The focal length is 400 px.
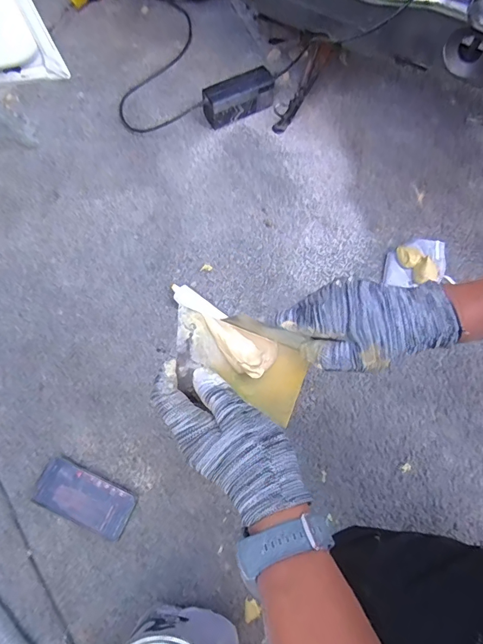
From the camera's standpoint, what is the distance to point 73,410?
72.4cm

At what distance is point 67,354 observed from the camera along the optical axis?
0.762 m

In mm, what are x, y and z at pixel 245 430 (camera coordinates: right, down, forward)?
(3, 79, 296)

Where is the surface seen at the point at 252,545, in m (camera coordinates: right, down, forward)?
(0.007, 0.150, 0.272)

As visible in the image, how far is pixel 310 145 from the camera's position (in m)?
0.947

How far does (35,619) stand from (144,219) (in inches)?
28.46

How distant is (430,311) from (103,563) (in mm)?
616

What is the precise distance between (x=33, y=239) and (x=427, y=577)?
2.917 feet

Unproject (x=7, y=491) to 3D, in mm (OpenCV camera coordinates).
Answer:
(-390, 282, 676)

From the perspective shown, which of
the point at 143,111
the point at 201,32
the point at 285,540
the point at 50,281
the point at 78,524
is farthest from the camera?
the point at 201,32

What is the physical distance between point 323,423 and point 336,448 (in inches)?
1.79

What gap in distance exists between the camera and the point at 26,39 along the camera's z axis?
0.537 meters

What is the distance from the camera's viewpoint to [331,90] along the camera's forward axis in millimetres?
1009

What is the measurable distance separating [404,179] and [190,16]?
2.618 ft

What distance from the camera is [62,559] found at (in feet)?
2.087

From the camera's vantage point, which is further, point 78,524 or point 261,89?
point 261,89

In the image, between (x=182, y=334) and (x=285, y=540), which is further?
(x=182, y=334)

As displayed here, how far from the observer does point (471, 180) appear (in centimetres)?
92.2

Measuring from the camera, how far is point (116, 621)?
1.992 feet

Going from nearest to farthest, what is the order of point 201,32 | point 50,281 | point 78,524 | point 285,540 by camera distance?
point 285,540 → point 78,524 → point 50,281 → point 201,32

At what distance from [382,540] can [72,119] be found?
108.9cm

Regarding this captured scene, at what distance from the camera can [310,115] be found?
0.982m

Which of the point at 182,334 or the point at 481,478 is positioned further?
the point at 481,478
